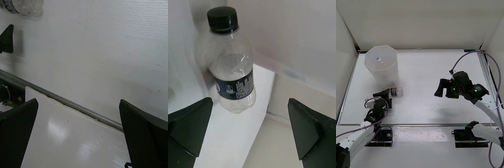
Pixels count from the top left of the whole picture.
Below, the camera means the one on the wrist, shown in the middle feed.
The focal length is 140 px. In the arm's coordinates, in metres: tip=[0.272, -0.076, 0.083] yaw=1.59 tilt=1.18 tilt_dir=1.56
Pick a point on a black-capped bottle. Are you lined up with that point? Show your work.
Black-capped bottle: pixel (230, 70)
Going straight down, the gripper lands at: (192, 80)
Error right in the picture ~ 0.022 m
Error up in the picture ~ 0.014 m
Picture right, in the arm's axes = (cos(yaw), sin(yaw)) = (cos(1.59), sin(1.59)) = (-0.019, 1.000)
Picture up, in the arm's axes = (-sin(yaw), cos(yaw)) = (-1.000, -0.019)
Move = error right * picture right + error up * picture up = 0.022 * (-0.019, 1.000) + 0.014 * (-1.000, -0.019) = (-0.014, 0.022) m
New position = tip + move = (0.272, -0.076) + (-0.014, 0.022) = (0.258, -0.054) m
Length of the move = sqrt((-0.014)**2 + 0.022**2) = 0.026 m
Lined up (within 0.02 m)? 0.026 >= 0.02, so no
